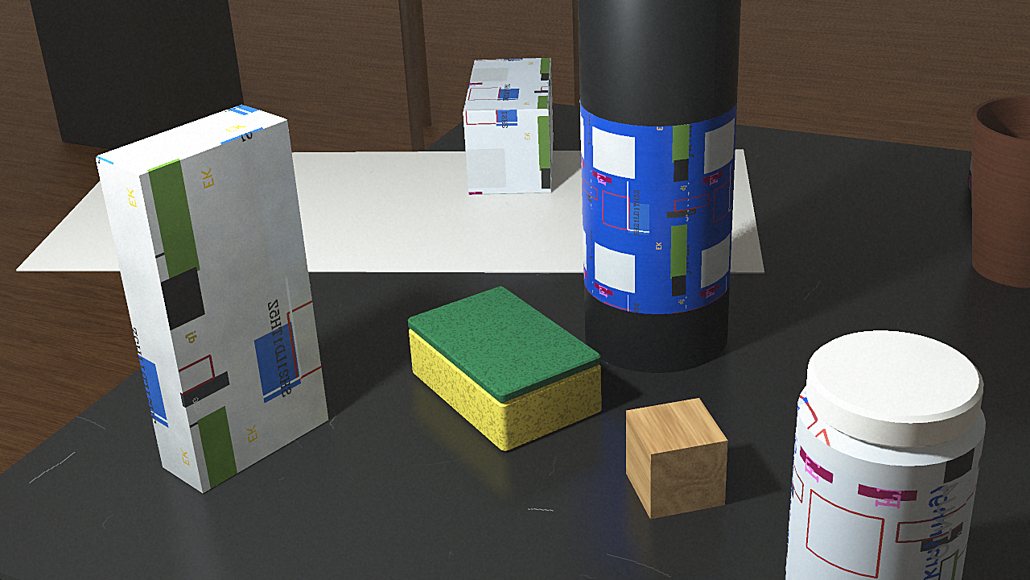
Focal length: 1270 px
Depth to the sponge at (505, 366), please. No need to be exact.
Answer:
691 mm
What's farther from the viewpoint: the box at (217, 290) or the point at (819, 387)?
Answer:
the box at (217, 290)
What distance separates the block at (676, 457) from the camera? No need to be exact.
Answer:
617 mm
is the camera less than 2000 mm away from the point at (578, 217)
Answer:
yes
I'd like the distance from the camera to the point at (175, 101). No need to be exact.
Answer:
3028 mm
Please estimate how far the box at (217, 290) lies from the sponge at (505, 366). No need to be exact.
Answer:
160 mm
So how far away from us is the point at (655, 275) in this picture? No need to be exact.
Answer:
719 mm
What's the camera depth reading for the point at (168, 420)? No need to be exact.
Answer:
659 mm
